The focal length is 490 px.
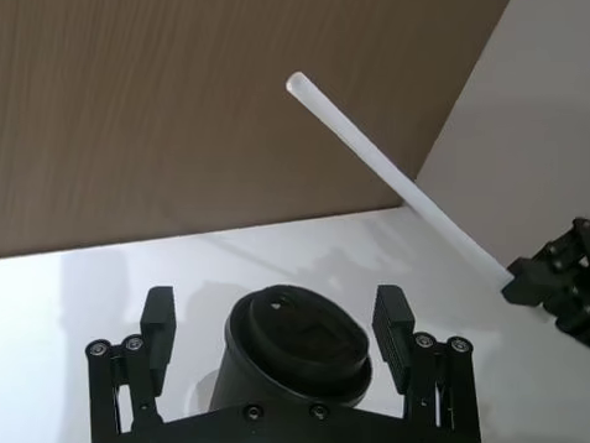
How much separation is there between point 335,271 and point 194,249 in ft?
0.519

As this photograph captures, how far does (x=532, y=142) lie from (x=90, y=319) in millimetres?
643

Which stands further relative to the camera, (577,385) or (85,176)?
(577,385)

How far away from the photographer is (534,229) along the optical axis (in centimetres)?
74.8

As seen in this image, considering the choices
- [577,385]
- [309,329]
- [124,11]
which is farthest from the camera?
[577,385]

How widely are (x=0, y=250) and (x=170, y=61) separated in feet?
0.670

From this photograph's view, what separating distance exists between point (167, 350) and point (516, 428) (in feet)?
1.186

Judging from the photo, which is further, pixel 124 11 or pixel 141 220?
pixel 141 220

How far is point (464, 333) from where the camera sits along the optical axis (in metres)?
0.519

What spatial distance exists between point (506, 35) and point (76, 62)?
2.019 feet

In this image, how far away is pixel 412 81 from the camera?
660 millimetres

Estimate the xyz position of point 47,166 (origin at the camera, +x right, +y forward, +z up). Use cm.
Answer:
(-19.1, 36.0, 4.2)

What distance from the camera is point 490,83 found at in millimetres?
743

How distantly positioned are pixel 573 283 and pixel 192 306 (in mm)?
279

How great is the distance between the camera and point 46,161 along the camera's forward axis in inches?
14.05

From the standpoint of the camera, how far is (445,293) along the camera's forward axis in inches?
22.89

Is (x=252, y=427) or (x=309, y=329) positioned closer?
(x=252, y=427)

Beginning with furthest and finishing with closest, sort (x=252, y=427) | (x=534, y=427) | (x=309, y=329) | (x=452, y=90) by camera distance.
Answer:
(x=452, y=90) > (x=534, y=427) > (x=309, y=329) > (x=252, y=427)

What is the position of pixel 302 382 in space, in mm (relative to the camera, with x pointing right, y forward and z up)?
(3, 254, -83)

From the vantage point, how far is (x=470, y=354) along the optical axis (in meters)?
0.155

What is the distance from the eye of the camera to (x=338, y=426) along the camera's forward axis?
129 millimetres

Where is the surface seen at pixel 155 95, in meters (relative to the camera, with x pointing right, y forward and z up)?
(-0.116, 0.394, 0.105)

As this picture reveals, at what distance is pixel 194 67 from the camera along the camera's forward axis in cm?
40.6
